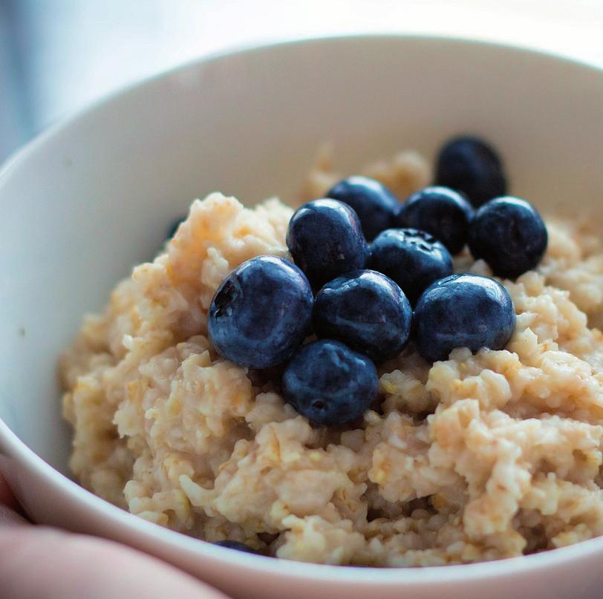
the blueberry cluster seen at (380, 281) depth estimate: 7 in.
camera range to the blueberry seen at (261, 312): 6 in.
